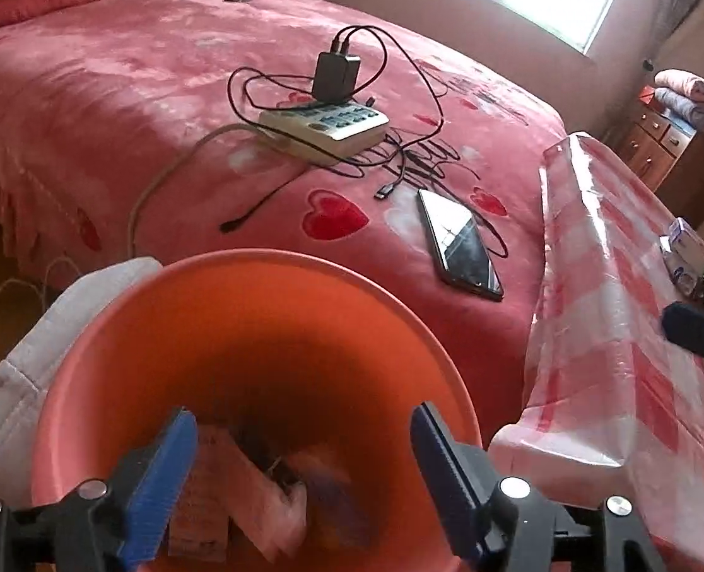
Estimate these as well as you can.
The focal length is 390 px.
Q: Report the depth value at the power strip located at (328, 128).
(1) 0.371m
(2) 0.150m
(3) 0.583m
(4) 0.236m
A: 1
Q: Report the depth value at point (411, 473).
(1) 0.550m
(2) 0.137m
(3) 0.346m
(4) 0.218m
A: 4
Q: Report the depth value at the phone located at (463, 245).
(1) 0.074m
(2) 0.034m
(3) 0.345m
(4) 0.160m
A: 3
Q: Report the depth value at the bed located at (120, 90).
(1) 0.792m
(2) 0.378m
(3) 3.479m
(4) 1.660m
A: 2
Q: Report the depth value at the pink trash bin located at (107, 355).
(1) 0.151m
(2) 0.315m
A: 1
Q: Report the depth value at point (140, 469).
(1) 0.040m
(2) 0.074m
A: 2
